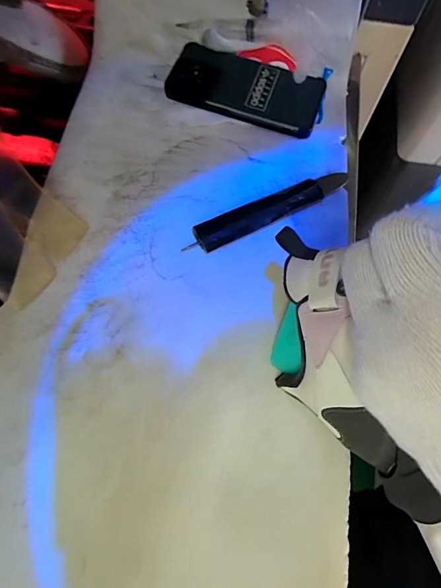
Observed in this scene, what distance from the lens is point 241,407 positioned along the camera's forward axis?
29.5 centimetres

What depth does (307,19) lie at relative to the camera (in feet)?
1.289

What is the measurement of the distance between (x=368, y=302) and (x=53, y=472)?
24.5cm

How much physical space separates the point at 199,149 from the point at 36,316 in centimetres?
23.0

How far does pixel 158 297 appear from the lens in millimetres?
327

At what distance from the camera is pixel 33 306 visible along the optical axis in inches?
12.39

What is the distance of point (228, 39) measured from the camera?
1.354 feet

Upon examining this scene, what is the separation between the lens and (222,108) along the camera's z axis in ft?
1.318

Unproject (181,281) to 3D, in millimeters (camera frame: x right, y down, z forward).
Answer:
(-35, -11, 335)

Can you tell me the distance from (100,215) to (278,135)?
20.7 centimetres

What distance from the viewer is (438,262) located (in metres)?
0.140

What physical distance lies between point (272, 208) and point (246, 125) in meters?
0.117

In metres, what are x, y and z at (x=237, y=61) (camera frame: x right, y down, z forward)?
(0.020, -0.261, 0.422)

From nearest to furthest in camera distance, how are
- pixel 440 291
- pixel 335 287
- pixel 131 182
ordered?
1. pixel 440 291
2. pixel 335 287
3. pixel 131 182

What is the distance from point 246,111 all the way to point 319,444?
0.330m

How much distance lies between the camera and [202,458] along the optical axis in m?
0.278

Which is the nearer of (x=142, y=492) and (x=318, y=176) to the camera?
(x=142, y=492)

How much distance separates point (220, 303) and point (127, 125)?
0.735 ft

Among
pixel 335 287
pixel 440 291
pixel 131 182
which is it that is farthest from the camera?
pixel 131 182

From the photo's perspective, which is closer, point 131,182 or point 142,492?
point 142,492

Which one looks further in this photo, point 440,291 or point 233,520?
point 233,520

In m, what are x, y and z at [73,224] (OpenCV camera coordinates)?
(-0.136, -0.064, 0.348)

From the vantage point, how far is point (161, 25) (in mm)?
432
